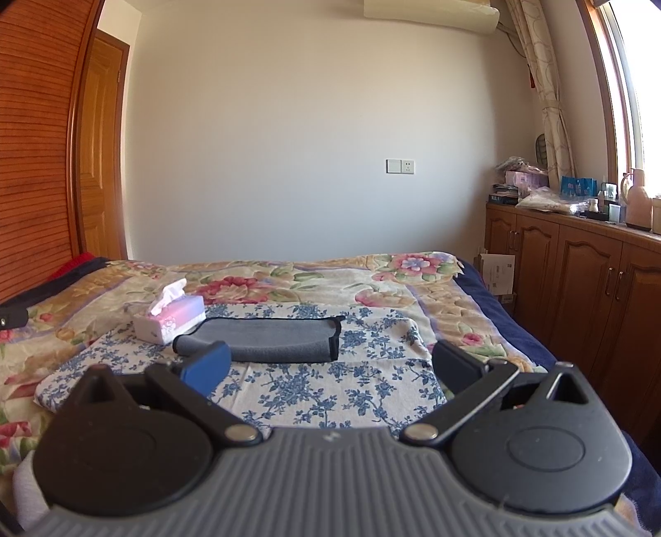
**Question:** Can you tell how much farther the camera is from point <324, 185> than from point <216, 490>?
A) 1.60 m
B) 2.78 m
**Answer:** A) 1.60 m

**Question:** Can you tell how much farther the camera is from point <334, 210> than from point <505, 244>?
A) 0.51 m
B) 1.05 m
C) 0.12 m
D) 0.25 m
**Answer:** D) 0.25 m

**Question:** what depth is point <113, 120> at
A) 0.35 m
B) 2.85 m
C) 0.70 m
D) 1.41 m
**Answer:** D) 1.41 m

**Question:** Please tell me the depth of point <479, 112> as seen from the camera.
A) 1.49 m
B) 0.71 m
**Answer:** A) 1.49 m

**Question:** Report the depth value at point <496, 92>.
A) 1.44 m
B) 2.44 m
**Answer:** A) 1.44 m

